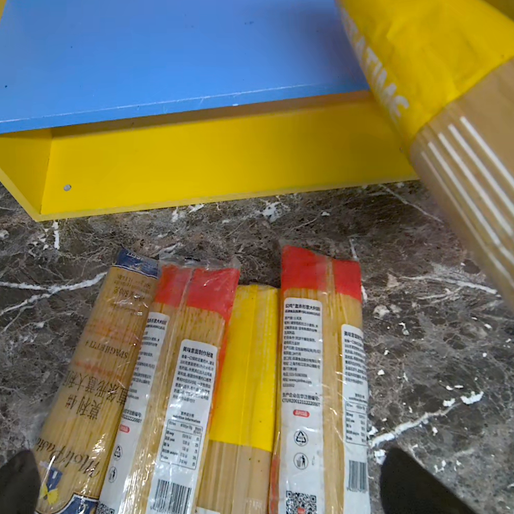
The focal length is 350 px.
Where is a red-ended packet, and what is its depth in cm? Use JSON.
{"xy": [318, 504], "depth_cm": 25.8}
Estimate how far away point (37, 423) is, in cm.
34.0
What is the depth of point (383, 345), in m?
0.345
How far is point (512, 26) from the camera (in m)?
0.179
